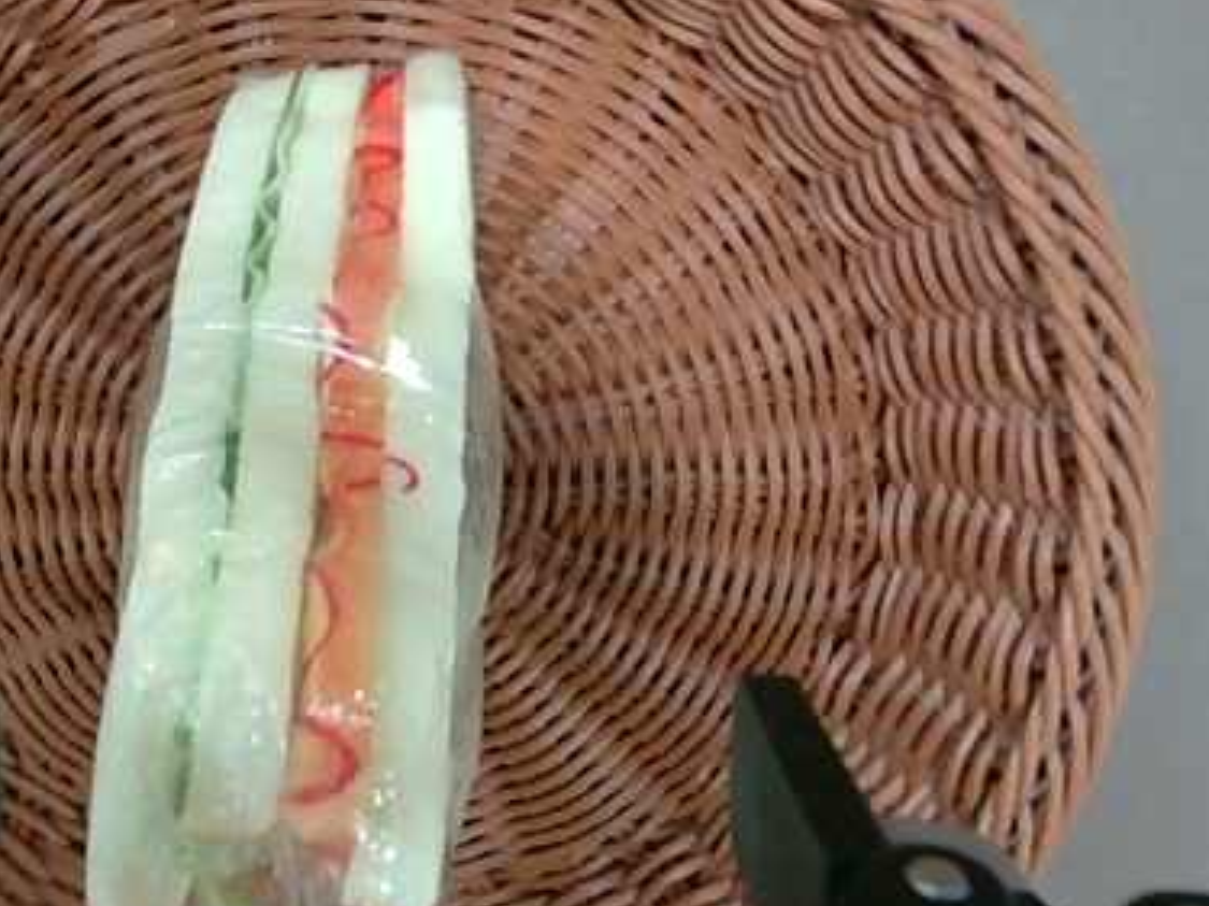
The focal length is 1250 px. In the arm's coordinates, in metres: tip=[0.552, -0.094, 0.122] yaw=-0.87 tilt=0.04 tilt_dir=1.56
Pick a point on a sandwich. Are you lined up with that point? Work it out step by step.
Sandwich: pixel (304, 540)
Spot straight below the gripper: (378, 675)
Gap right in the image ≈ -0.011 m
Gap up in the image ≈ 0.015 m
Image right, in the arm's axes = (cos(yaw), sin(yaw)) = (cos(-0.87), sin(-0.87)) = (0.645, -0.764)
Image up, in the arm's axes = (-sin(yaw), cos(yaw)) = (0.764, 0.645)
Move = gap right × image right + gap up × image up = -0.011 × (0.645, -0.764) + 0.015 × (0.764, 0.645) = (0.004, 0.018) m
Goal = tip + move = (0.552, -0.094) + (0.004, 0.018) = (0.556, -0.076) m
Distance to move = √(0.004² + 0.018²) = 0.018 m
Lined up (within 0.02 m)? 0.018 < 0.02, so yes
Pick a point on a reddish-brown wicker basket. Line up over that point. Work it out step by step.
Reddish-brown wicker basket: pixel (814, 311)
Spot straight below the gripper: (378, 675)
Gap right in the image ≈ 0.082 m
Gap up in the image ≈ 0.034 m
Image right, in the arm's axes = (cos(yaw), sin(yaw)) = (cos(-0.87), sin(-0.87)) = (0.645, -0.764)
Image up, in the arm's axes = (-sin(yaw), cos(yaw)) = (0.764, 0.645)
Move = gap right × image right + gap up × image up = 0.082 × (0.645, -0.764) + 0.034 × (0.764, 0.645) = (0.079, -0.041) m
Goal = tip + move = (0.552, -0.094) + (0.079, -0.041) = (0.631, -0.135) m
Distance to move = √(0.079² + (-0.041)²) = 0.089 m
Lined up before moving (within 0.02 m)? 0.089 ≥ 0.02, so no
